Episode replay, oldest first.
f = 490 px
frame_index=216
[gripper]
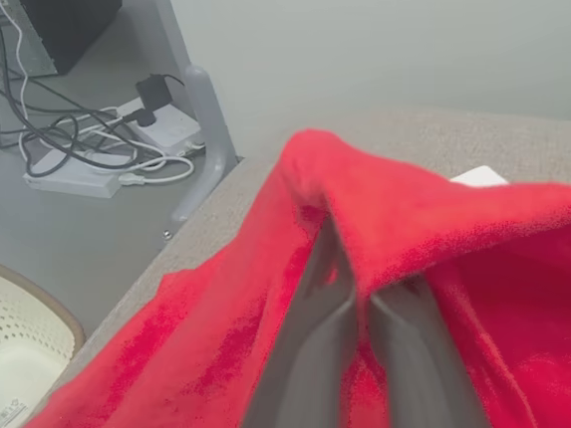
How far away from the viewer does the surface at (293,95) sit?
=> About 683 mm.
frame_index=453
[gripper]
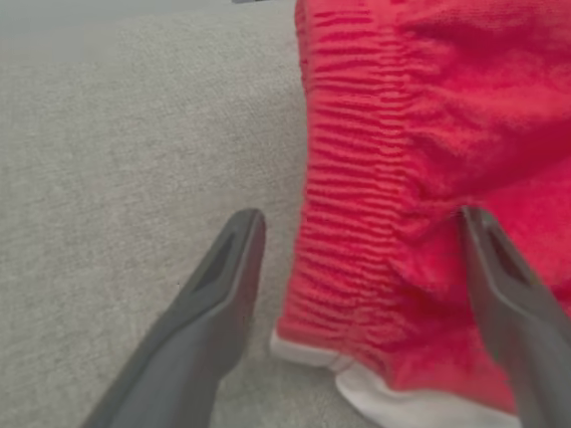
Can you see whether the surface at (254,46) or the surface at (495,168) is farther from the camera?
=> The surface at (254,46).
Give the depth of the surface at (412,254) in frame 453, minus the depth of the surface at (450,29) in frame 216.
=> -416 mm.
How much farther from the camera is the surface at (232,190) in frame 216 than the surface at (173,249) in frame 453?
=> 197 mm.
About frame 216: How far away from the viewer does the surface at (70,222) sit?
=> About 962 mm.
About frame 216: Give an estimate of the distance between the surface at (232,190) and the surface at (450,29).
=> About 343 mm.
